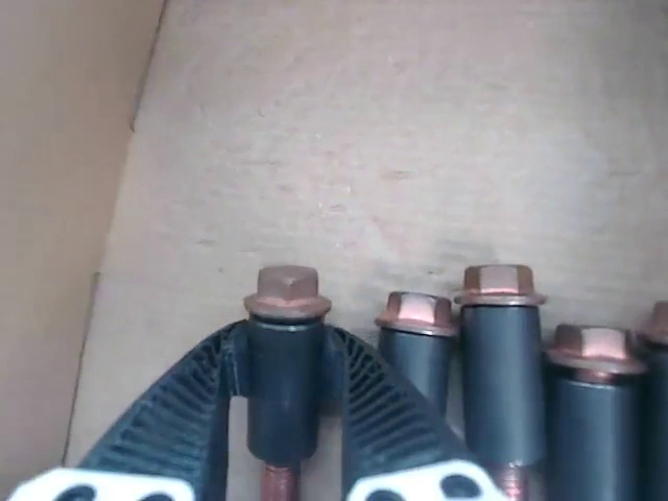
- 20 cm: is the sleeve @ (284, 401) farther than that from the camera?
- No.
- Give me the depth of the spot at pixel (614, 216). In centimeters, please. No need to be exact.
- 13 cm.
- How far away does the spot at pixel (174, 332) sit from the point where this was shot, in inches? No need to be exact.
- 6 in.
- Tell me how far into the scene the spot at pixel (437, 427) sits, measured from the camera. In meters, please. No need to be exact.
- 0.09 m.
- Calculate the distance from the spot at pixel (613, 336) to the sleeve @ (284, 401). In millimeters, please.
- 79 mm.
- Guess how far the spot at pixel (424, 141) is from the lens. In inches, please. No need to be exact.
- 6 in.
